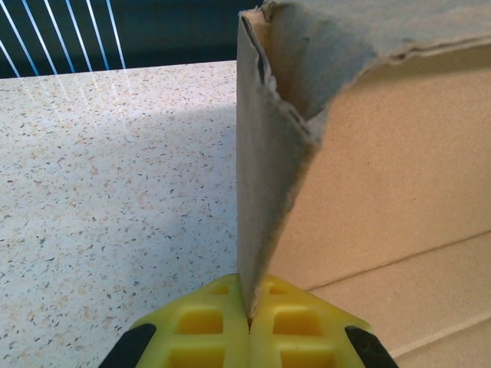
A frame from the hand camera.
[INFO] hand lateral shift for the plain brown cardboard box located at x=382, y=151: 6.1cm to the right.
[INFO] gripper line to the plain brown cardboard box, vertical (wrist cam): 2.4cm up.
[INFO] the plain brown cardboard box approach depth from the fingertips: 6.3cm.
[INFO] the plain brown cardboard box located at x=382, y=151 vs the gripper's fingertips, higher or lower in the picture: Higher.
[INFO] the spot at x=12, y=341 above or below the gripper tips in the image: Below.
